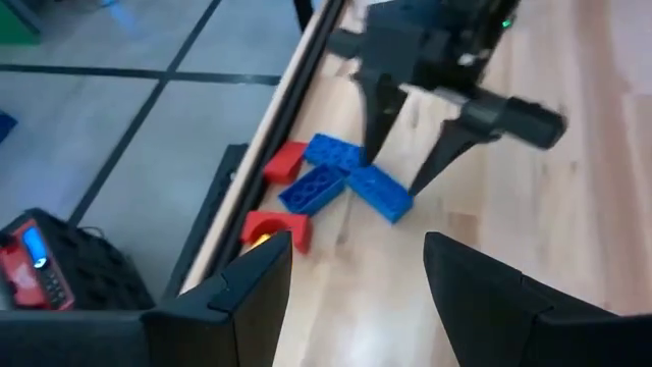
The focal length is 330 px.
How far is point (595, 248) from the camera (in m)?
0.281
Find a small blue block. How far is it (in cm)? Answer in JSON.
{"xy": [316, 189], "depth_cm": 33.8}
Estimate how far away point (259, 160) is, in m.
0.374
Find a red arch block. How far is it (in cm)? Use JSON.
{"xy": [263, 222], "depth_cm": 32.1}
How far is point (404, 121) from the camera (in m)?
0.387
